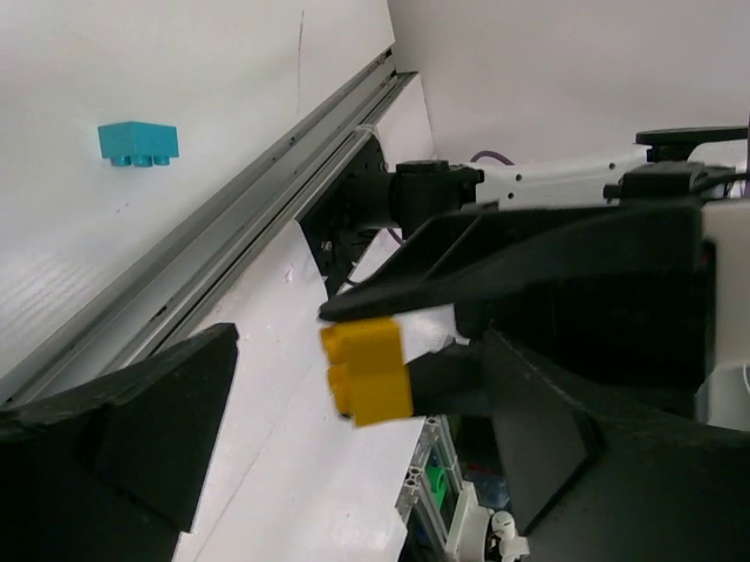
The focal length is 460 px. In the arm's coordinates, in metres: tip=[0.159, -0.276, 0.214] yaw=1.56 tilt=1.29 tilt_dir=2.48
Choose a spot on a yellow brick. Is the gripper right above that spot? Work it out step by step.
Yellow brick: at (368, 376)
Where the gripper would land: (356, 336)
Offset right in the image ≈ 0.002 m
Offset up in the image ≈ -0.013 m
Image right, in the arm's axes = (cos(yaw), sin(yaw)) = (cos(1.56), sin(1.56)) = (0.011, 1.000)
Image up, in the arm's axes = (-sin(yaw), cos(yaw)) = (-1.000, 0.011)
Move = offset right × image right + offset up × image up = 0.002 × (0.011, 1.000) + (-0.013) × (-1.000, 0.011) = (0.013, 0.002) m
Goal = tip + move = (0.159, -0.276) + (0.013, 0.002) = (0.172, -0.274) m
Distance to move = √(0.013² + 0.002²) = 0.013 m
Lined up (within 0.02 m)? 0.013 < 0.02, so yes
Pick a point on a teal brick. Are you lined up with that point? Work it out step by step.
Teal brick: at (137, 143)
Where the gripper would land: (356, 336)
Offset right in the image ≈ 0.046 m (measured in the arm's xy plane; from this camera angle, the point appears left of the landing spot)
Offset up in the image ≈ 0.097 m
Image right, in the arm's axes = (cos(yaw), sin(yaw)) = (cos(1.56), sin(1.56)) = (0.011, 1.000)
Image up, in the arm's axes = (-sin(yaw), cos(yaw)) = (-1.000, 0.011)
Move = offset right × image right + offset up × image up = 0.046 × (0.011, 1.000) + 0.097 × (-1.000, 0.011) = (-0.096, 0.047) m
Goal = tip + move = (0.159, -0.276) + (-0.096, 0.047) = (0.063, -0.229) m
Distance to move = √((-0.096)² + 0.047²) = 0.107 m
Lined up (within 0.02 m)? 0.107 ≥ 0.02, so no
